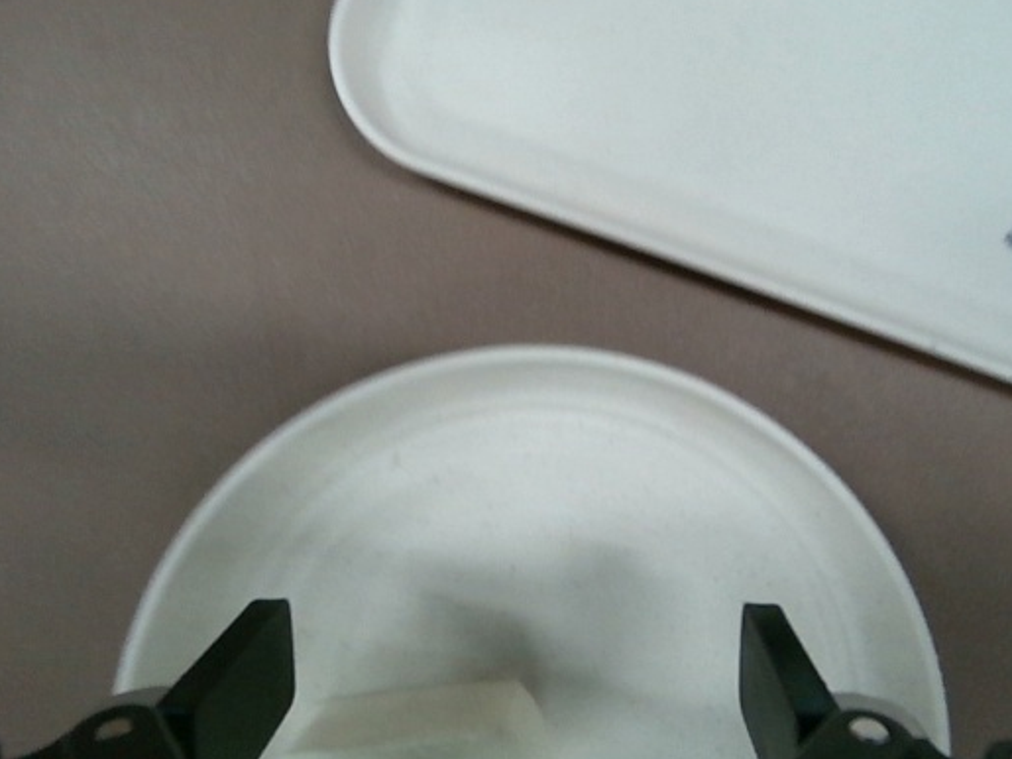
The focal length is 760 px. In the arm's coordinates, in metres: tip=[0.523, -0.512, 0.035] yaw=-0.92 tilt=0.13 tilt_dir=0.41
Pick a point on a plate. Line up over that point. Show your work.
Plate: pixel (561, 520)
Spot straight below the gripper: (521, 602)
Error right in the picture: about 0.011 m
Error up in the picture: about 0.021 m
Picture right, in the arm's axes = (cos(yaw), sin(yaw)) = (cos(-0.92), sin(-0.92)) = (0.606, -0.796)
Picture up, in the arm's axes = (-sin(yaw), cos(yaw)) = (0.796, 0.606)
Move = error right * picture right + error up * picture up = 0.011 * (0.606, -0.796) + 0.021 * (0.796, 0.606) = (0.023, 0.004) m
Target = tip + move = (0.523, -0.512) + (0.023, 0.004) = (0.546, -0.508) m
Distance to move = sqrt(0.023^2 + 0.004^2) = 0.023 m
Lined up before the move (within 0.02 m)? 0.023 >= 0.02, so no
